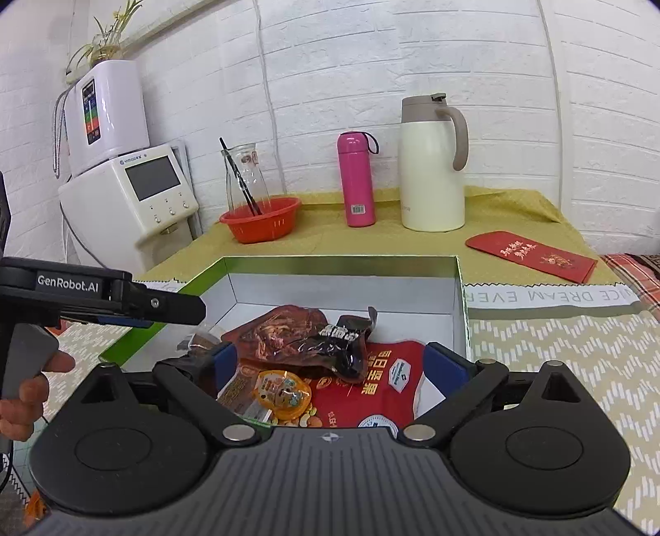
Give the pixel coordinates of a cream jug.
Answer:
(431,164)

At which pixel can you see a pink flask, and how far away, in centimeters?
[355,179], 61.1 centimeters

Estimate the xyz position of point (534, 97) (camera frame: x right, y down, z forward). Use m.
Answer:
(0.438, -0.369, 0.480)

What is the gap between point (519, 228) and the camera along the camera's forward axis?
1.692 feet

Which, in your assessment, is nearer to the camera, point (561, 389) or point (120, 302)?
point (561, 389)

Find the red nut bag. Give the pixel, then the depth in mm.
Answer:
(371,391), 210 mm

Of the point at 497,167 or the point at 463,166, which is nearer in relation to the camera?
the point at 463,166

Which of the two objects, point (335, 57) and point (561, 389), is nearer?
point (561, 389)

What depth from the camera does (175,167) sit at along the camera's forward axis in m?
0.76

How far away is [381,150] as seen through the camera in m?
0.64

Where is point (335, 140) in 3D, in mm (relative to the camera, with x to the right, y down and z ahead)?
(8, -292, 661)

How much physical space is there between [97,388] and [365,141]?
2.031 ft

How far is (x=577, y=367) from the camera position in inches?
7.81

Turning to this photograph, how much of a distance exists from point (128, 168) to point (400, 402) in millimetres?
771

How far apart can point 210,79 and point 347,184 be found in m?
0.48

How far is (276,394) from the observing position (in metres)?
0.21

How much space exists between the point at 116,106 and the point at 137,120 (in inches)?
3.30

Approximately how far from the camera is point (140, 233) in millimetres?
641

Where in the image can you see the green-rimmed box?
(457, 288)

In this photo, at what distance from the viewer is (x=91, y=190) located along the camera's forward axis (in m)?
0.63

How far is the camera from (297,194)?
73.7cm
